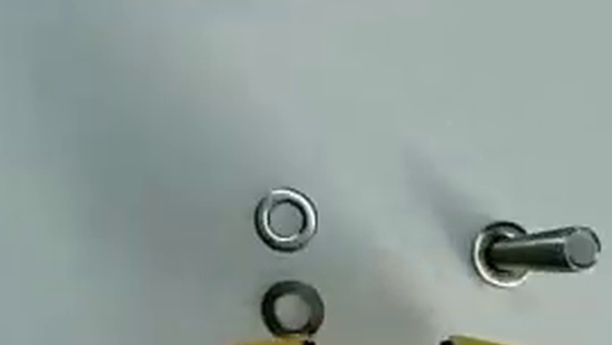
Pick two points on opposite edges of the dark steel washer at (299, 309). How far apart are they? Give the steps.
Actual size ≈ 2.0 cm
Edges: (261, 309), (323, 309)
Apparent size = 323 - 261 = 62 px
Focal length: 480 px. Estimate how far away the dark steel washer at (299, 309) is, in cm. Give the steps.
Distance = focal length × actual size / apparent size = 480 × 2.0 / 62 = 15.5 cm
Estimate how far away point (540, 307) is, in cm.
14.6
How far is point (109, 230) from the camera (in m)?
0.150
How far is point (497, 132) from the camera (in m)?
0.162
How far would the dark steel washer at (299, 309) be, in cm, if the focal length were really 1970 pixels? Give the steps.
Distance = focal length × actual size / apparent size = 1970 × 2.0 / 62 = 63.5 cm
